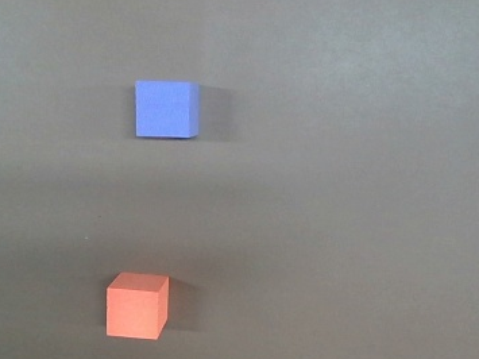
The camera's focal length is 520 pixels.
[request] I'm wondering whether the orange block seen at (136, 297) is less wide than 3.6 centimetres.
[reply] no
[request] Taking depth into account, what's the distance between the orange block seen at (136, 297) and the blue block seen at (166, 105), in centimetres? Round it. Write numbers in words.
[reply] twenty-three centimetres
